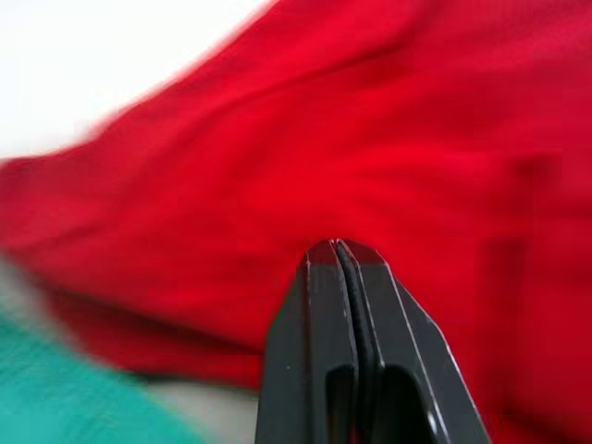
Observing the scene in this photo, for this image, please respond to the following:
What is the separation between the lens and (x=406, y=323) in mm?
64

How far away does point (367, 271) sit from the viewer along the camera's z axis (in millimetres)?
73

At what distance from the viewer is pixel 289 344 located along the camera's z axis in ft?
0.198

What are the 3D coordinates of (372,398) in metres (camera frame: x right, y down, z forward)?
(0.012, 0.029, 0.059)

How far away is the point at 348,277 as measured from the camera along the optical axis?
72 mm

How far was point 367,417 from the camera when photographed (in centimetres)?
6.1

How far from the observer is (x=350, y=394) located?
57mm

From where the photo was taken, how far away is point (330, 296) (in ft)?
0.219

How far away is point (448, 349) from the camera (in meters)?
0.062

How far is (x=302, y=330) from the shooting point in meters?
0.062

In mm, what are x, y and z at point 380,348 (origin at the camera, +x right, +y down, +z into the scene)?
(14, 20, 58)

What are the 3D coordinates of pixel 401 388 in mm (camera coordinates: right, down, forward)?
(16, 26, 56)
